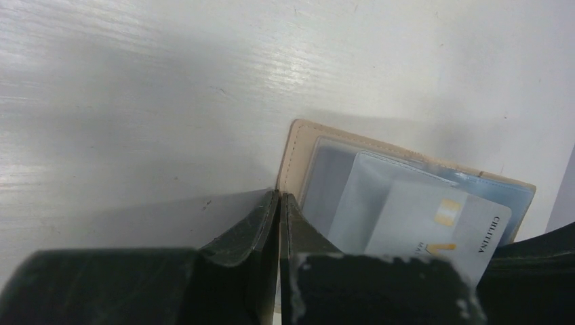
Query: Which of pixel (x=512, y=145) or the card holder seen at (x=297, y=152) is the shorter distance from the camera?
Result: card holder seen at (x=297, y=152)
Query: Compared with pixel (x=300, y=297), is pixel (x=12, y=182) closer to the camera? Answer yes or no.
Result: No
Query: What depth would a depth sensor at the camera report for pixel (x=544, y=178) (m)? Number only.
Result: 0.446
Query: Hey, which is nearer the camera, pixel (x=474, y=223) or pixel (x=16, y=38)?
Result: pixel (x=16, y=38)
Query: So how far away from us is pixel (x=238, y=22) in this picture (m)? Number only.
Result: 0.121
